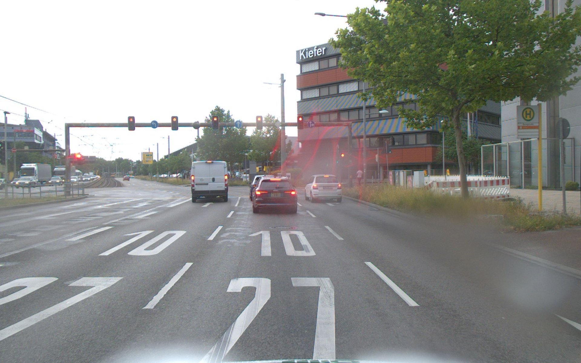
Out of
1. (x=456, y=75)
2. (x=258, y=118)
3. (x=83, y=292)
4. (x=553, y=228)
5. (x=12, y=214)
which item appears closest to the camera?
(x=83, y=292)

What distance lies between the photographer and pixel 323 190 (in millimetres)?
25931

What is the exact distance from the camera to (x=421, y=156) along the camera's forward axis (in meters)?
63.9

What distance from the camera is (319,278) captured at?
7.29m

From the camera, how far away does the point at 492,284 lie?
696 centimetres

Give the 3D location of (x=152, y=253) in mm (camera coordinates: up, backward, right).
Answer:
(-1392, -9509, -2778)

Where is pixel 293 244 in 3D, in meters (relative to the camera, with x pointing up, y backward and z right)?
(-1.39, -10.83, -0.04)

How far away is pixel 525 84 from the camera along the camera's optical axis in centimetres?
1614

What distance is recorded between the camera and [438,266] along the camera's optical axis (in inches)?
328

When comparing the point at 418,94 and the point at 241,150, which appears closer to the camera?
the point at 418,94

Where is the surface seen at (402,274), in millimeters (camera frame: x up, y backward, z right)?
(-1432, -7674, 1682)

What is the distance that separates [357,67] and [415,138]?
49.4m

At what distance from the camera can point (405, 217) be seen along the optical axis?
17.5m

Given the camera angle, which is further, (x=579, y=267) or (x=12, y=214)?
(x=12, y=214)

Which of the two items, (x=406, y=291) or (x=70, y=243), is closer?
(x=406, y=291)

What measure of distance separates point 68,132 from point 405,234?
32.3 meters

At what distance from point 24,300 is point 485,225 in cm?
1102

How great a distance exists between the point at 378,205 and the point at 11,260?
16.1 m

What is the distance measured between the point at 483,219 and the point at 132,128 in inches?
1186

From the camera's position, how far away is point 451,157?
2353 inches

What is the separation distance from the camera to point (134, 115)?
124ft

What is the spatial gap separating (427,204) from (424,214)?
0.76 m

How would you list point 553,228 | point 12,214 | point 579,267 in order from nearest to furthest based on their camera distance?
point 579,267, point 553,228, point 12,214
